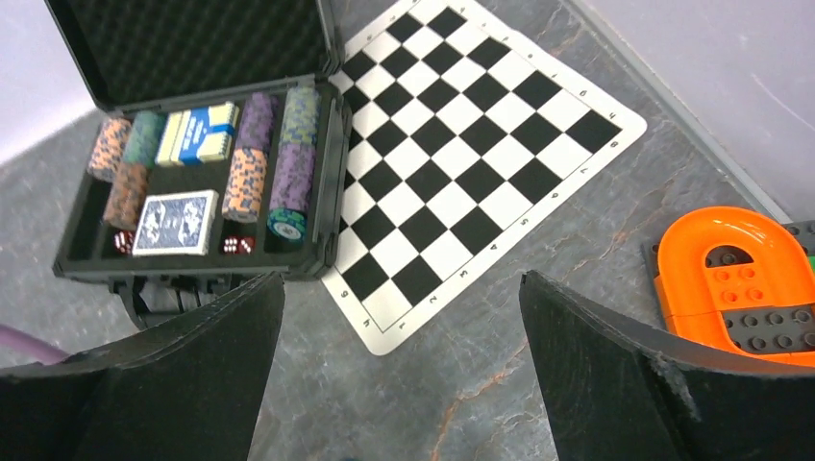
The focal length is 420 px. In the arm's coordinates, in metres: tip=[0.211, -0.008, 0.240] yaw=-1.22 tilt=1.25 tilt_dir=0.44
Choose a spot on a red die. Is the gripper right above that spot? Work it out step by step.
Red die: pixel (123, 239)
Spot straight below the gripper: (477, 338)
Offset right in the picture ≈ -0.373 m
Offset up in the picture ≈ 0.111 m
Picture right, in the arm's axes = (cos(yaw), sin(yaw)) = (cos(-1.22), sin(-1.22)) = (0.344, -0.939)
Picture up, in the arm's axes = (-sin(yaw), cos(yaw)) = (0.939, 0.344)
Move = offset right · picture right + offset up · picture up = -0.373 · (0.344, -0.939) + 0.111 · (0.939, 0.344) = (-0.024, 0.388) m
Goal = tip + move = (0.211, -0.008) + (-0.024, 0.388) = (0.187, 0.380) m
Length of the move = √((-0.024)² + 0.388²) = 0.389 m
Lined up (within 0.02 m)? 0.389 ≥ 0.02, so no
